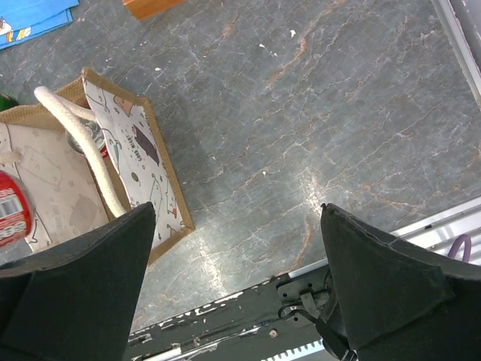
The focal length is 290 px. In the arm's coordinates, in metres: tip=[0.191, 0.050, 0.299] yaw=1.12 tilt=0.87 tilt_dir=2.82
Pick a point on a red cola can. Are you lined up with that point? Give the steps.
Red cola can: at (17, 208)
Where the gripper would land if lowered straight down: (267, 186)
Error right in the picture ~ -0.195 m
Error up in the picture ~ -0.009 m
Picture right, in the arm's axes = (cos(yaw), sin(yaw)) = (cos(1.12), sin(1.12)) = (0.436, 0.900)
Picture up, in the arm's axes = (-sin(yaw), cos(yaw)) = (-0.900, 0.436)
Move = error right * picture right + error up * picture up = -0.195 * (0.436, 0.900) + (-0.009) * (-0.900, 0.436) = (-0.077, -0.179) m
Target = tip + move = (0.191, 0.050) + (-0.077, -0.179) = (0.114, -0.129) m
Length of the move = sqrt((-0.077)**2 + (-0.179)**2) = 0.195 m
Lined up (within 0.02 m)? 0.195 >= 0.02, so no
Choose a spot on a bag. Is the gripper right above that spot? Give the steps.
Bag: at (55, 174)
Where the gripper would land if lowered straight down: (267, 186)
Error right in the picture ~ -0.279 m
Error up in the picture ~ 0.018 m
Picture right, in the arm's axes = (cos(yaw), sin(yaw)) = (cos(1.12), sin(1.12)) = (0.436, 0.900)
Picture up, in the arm's axes = (-sin(yaw), cos(yaw)) = (-0.900, 0.436)
Move = error right * picture right + error up * picture up = -0.279 * (0.436, 0.900) + 0.018 * (-0.900, 0.436) = (-0.138, -0.243) m
Target = tip + move = (0.191, 0.050) + (-0.138, -0.243) = (0.053, -0.193) m
Length of the move = sqrt((-0.138)**2 + (-0.243)**2) = 0.279 m
Lined up (within 0.02 m)? 0.279 >= 0.02, so no
